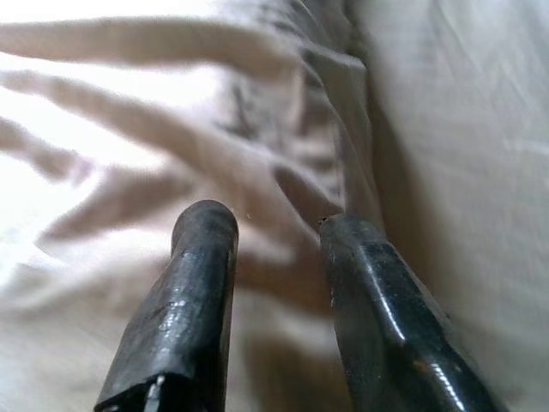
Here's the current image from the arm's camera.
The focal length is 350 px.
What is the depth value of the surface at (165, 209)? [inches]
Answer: 4.9
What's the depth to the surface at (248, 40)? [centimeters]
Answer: 15.7
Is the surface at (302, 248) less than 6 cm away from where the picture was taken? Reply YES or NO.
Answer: NO
